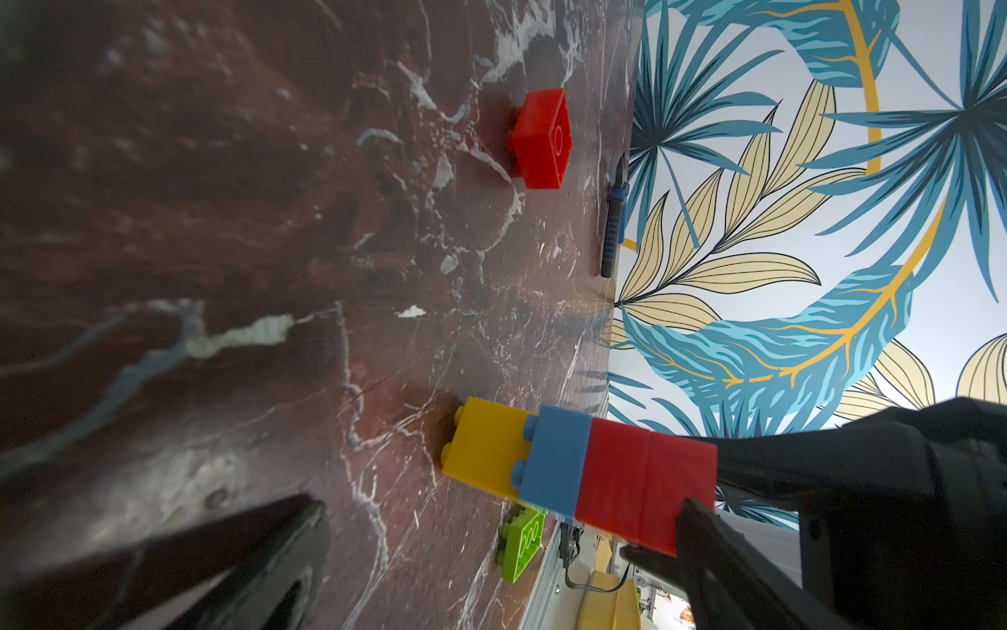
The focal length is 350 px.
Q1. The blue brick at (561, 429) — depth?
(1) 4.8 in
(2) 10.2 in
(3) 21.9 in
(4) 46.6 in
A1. (1)

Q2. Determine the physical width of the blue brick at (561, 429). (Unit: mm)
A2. 18 mm.

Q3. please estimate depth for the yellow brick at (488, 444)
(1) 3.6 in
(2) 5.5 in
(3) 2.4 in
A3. (2)

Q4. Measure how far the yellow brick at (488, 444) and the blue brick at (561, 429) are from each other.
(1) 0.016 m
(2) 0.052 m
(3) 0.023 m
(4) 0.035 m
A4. (4)

